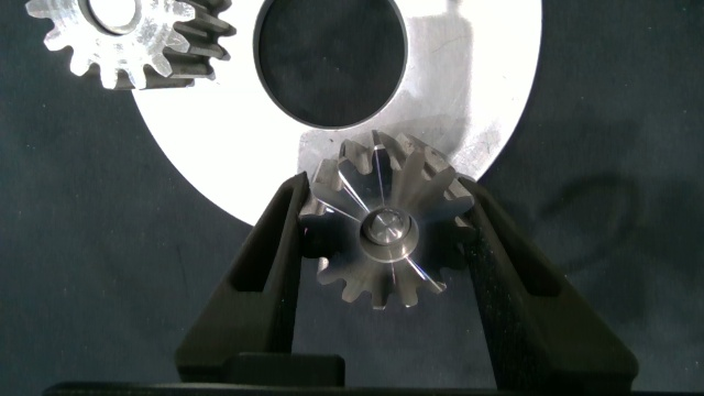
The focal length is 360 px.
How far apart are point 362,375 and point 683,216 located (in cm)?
15.7

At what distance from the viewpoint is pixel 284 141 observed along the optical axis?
130 millimetres

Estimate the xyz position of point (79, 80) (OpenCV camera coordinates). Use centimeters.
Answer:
(-9.8, -4.2, 12.8)

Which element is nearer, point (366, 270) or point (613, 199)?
point (366, 270)

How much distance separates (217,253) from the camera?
15.0cm

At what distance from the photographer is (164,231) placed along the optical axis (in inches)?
5.78

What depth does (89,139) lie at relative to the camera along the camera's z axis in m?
0.13

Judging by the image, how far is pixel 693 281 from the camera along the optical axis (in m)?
0.16

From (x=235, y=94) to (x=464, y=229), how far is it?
88mm

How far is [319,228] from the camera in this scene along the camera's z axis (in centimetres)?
10.0

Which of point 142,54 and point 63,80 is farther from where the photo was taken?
point 63,80

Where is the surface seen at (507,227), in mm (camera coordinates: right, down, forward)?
(42, 8, 96)

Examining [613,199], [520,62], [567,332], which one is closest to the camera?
[567,332]

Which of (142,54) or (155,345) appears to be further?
(155,345)

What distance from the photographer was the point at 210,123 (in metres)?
0.13

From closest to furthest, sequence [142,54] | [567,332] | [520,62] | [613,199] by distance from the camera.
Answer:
[567,332]
[142,54]
[520,62]
[613,199]

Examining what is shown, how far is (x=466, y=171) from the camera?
0.13 m

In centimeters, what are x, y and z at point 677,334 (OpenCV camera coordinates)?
(15.4, 6.5, 16.8)

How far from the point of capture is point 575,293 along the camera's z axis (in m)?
0.08

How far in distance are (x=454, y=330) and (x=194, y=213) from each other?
12.6 cm

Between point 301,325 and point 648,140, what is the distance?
0.532 feet

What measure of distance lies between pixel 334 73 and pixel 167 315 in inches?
5.05

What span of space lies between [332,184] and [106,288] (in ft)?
0.41
